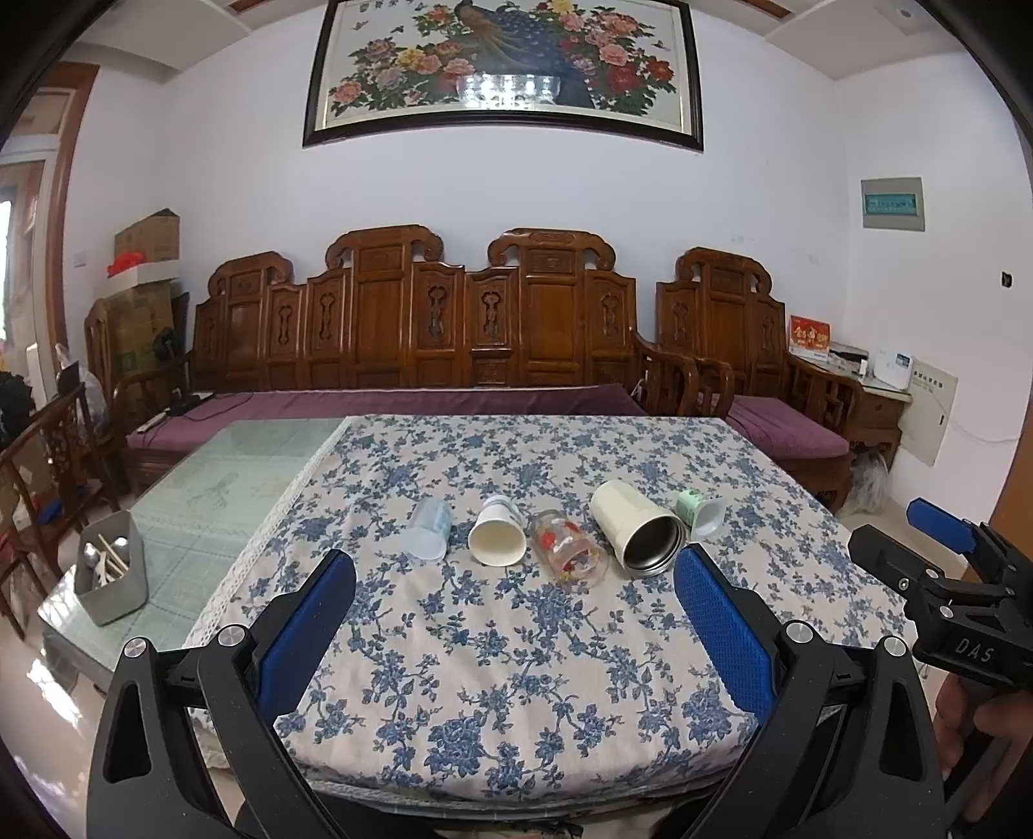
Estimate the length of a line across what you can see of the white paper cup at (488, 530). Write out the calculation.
Physical size ≈ 6.5 cm
Endpoints: (470, 530), (524, 530)
Size in the image = 524 - 470 = 54 px
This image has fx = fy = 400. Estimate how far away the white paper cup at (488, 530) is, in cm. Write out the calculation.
Distance from the camera = focal length * physical size / size in the image = 400 * 6.5 / 54 = 48.1 cm
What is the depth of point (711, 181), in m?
1.365
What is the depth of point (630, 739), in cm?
26.3
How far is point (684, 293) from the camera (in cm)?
153.5
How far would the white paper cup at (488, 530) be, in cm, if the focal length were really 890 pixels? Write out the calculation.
Distance from the camera = focal length * physical size / size in the image = 890 * 6.5 / 54 = 107.1 cm
